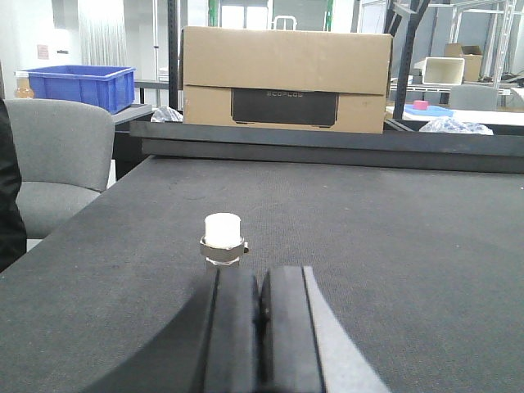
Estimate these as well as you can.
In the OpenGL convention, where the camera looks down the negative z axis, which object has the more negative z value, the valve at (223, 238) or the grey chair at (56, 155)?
the grey chair
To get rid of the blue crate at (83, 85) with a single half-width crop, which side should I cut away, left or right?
left
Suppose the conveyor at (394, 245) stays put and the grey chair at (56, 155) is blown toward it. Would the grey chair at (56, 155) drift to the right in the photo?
yes
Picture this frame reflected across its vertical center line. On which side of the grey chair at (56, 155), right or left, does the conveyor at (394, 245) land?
left
